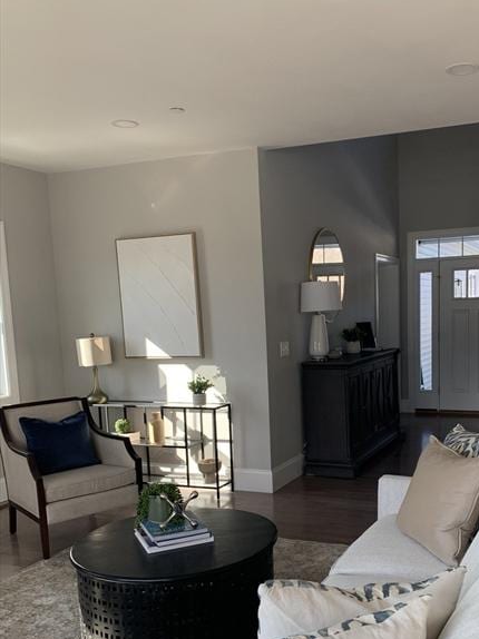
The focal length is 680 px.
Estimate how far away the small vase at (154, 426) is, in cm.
527.3
